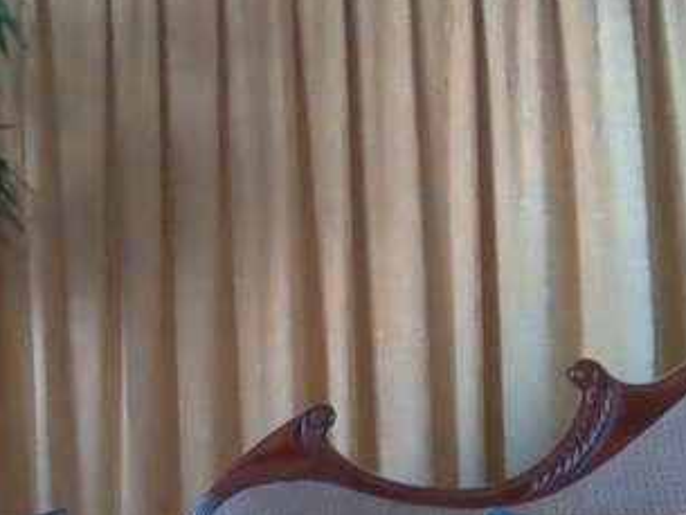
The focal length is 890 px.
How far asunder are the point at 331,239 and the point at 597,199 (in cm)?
69.9

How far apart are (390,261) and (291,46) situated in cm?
66.4

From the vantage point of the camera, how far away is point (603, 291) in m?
2.394

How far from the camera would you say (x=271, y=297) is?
96.95 inches

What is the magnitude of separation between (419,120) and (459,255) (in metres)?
0.384

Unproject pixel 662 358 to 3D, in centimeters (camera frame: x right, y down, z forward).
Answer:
(80.9, 26.4, 236.2)

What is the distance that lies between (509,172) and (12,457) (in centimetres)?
160.9

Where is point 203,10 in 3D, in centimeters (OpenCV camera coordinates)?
(-39.9, -69.9, 253.4)

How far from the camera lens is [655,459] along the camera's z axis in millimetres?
1827

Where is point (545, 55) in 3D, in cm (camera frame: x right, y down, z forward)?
(52.8, -53.3, 247.5)

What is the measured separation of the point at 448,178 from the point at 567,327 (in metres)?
0.505

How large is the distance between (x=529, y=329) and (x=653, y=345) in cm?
30.2

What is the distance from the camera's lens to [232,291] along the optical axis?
8.147ft

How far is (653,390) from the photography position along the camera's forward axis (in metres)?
1.894

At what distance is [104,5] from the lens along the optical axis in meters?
2.545

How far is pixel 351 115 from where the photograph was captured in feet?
8.202

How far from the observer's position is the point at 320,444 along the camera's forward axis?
1902 mm

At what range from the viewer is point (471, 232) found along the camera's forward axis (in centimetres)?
244.8
